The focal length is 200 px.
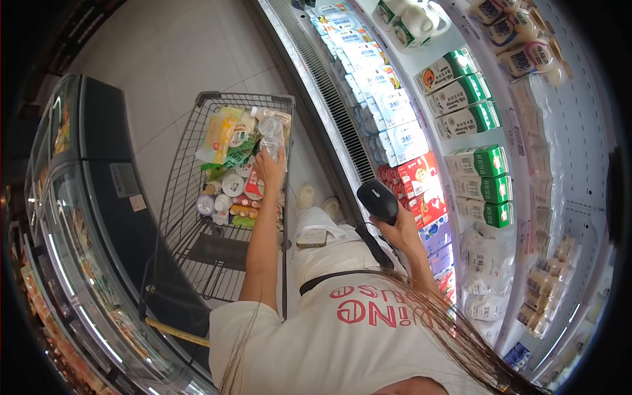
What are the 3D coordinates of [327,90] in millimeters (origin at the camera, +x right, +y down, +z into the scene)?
(56, -502, 839)

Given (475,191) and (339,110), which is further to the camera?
(339,110)

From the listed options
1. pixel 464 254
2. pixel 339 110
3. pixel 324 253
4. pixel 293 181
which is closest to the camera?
pixel 324 253

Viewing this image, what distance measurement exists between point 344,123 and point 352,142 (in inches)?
3.85

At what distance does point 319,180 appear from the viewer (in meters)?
1.36

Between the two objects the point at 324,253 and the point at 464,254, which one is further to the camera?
the point at 464,254

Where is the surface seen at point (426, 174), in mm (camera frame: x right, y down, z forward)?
(425, -91, 685)

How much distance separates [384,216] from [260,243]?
26.7cm

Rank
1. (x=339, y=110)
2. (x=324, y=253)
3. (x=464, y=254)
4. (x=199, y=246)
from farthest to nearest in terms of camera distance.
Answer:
(x=339, y=110) > (x=199, y=246) > (x=464, y=254) > (x=324, y=253)

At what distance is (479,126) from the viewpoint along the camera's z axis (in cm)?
37.0

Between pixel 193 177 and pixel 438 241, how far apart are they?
1.04 metres

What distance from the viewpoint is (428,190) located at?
2.283ft

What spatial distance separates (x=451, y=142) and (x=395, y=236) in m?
0.40

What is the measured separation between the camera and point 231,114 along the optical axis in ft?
2.23

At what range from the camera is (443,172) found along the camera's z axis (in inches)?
23.17

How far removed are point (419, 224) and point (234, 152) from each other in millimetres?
746

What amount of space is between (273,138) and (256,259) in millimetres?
416

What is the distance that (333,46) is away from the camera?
68.4cm

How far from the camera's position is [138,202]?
1.08 m

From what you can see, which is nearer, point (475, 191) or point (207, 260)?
point (475, 191)

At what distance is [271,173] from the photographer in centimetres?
53.0

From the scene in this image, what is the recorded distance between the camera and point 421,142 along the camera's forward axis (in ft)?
2.14

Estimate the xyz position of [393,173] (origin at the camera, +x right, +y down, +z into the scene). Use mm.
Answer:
(293, -96, 715)
